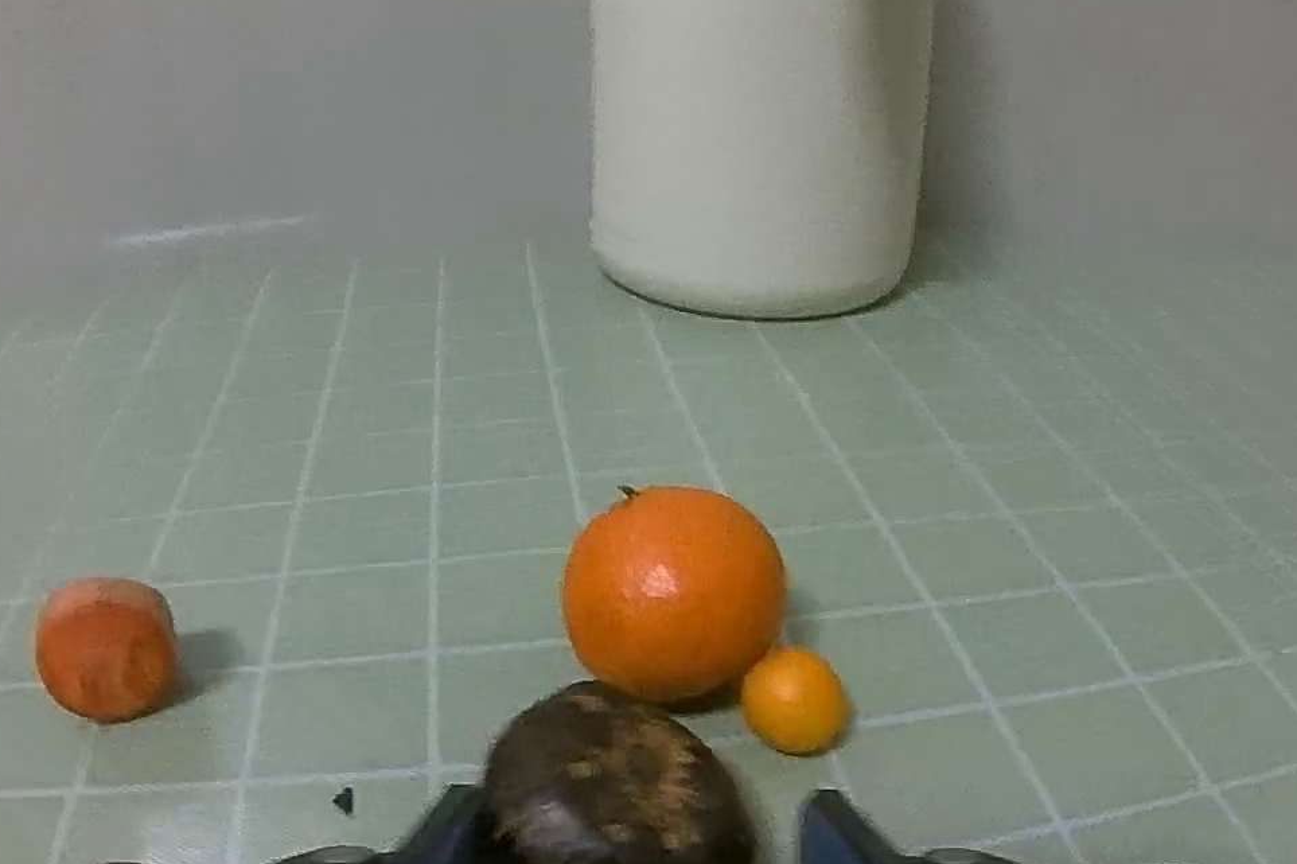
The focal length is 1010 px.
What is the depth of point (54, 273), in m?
0.43
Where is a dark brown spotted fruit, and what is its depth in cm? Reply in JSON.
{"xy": [624, 816], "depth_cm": 14.1}
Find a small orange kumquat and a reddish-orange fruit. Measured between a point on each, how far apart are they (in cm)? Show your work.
Small orange kumquat: at (793, 701), depth ≈ 17.9 cm
Reddish-orange fruit: at (104, 648), depth ≈ 17.7 cm
Difference in the image plane ≈ 13.3 cm
Depth difference = 17.9 - 17.7 = 0.2 cm
Distance = sqrt(difference in the image plane^2 + depth difference^2) = sqrt(13.3^2 + 0.2^2) = 13.3 cm
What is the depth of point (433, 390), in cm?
31.5
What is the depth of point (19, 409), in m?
0.31
